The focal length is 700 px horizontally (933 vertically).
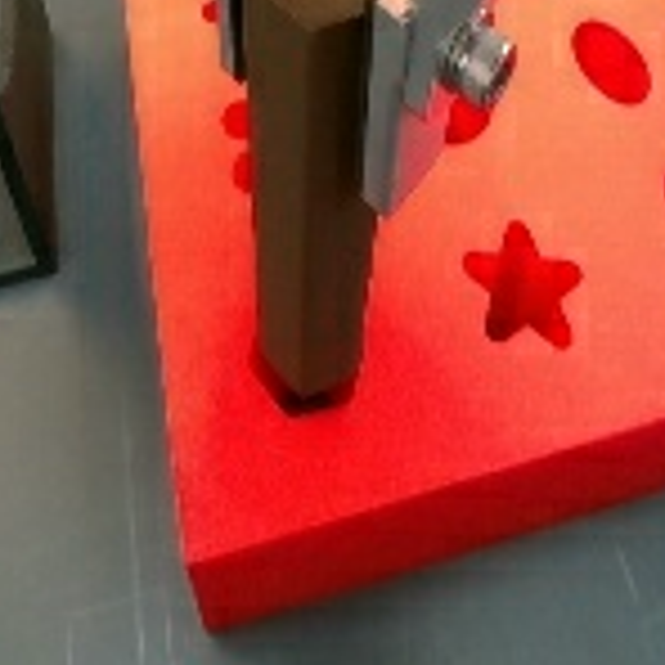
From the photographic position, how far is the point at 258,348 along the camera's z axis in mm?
217

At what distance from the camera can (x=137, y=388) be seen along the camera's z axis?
0.852 ft

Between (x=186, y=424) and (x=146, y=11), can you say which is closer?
(x=186, y=424)

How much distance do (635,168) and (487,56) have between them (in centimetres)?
16.0

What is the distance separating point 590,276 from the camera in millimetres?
229

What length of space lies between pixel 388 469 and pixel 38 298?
0.158 meters

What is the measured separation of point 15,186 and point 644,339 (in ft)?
0.706

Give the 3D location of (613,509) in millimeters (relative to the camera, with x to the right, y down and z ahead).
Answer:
(95, 45, 249)

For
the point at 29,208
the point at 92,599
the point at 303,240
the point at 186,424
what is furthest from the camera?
the point at 29,208

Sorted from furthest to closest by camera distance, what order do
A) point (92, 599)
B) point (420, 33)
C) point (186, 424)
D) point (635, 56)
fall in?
point (635, 56)
point (92, 599)
point (186, 424)
point (420, 33)

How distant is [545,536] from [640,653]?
0.120 feet

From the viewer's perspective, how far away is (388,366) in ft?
0.696

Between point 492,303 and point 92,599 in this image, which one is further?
point 492,303

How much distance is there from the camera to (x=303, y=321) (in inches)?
6.85

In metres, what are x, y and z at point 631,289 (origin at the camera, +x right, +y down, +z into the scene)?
(0.094, -0.010, 0.227)

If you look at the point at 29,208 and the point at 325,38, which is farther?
the point at 29,208

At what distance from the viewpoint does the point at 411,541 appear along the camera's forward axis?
218 millimetres

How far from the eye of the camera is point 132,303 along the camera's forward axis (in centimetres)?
27.5

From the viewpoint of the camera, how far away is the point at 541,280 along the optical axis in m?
0.235

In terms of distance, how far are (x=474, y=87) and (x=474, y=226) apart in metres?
0.125

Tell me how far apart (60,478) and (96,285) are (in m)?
0.062

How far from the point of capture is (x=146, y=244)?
0.941 feet

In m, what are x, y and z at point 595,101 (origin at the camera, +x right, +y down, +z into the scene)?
(0.098, -0.065, 0.261)
